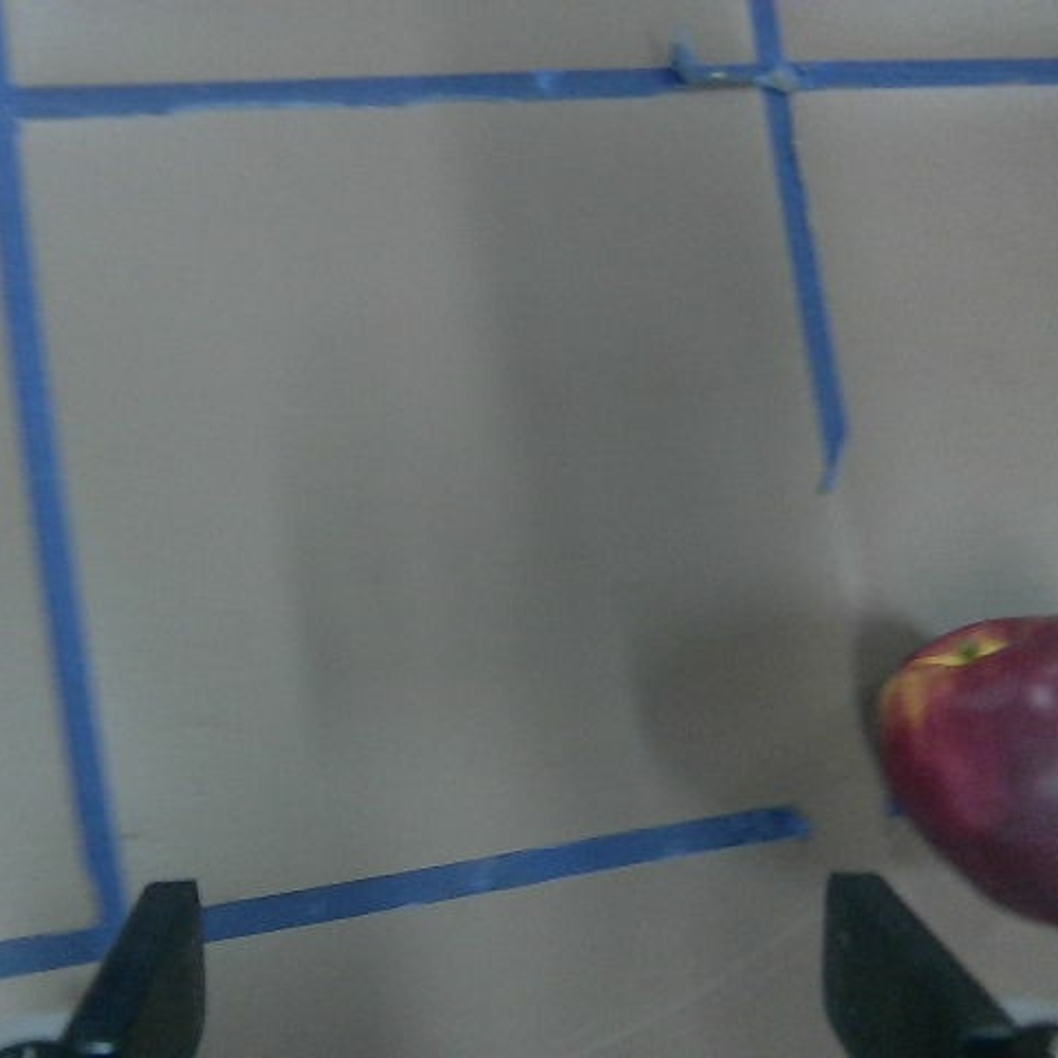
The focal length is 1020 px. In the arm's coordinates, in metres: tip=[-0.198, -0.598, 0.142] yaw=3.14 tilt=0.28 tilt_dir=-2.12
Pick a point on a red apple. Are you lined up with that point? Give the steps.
Red apple: at (1001, 721)
Spot straight below the gripper: (402, 791)
Gap right in the picture ≈ 0.149 m
Gap up in the picture ≈ 0.019 m
Picture right, in the arm's axes = (cos(yaw), sin(yaw)) = (cos(3.14), sin(3.14)) = (-1.000, 0.002)
Picture up, in the arm's axes = (-sin(yaw), cos(yaw)) = (-0.002, -1.000)
Move = gap right × picture right + gap up × picture up = 0.149 × (-1.000, 0.002) + 0.019 × (-0.002, -1.000) = (-0.149, -0.019) m
New position = tip + move = (-0.198, -0.598) + (-0.149, -0.019) = (-0.347, -0.617) m
Distance to move = √((-0.149)² + (-0.019)²) = 0.150 m
Lined up (within 0.02 m)? 0.150 ≥ 0.02, so no
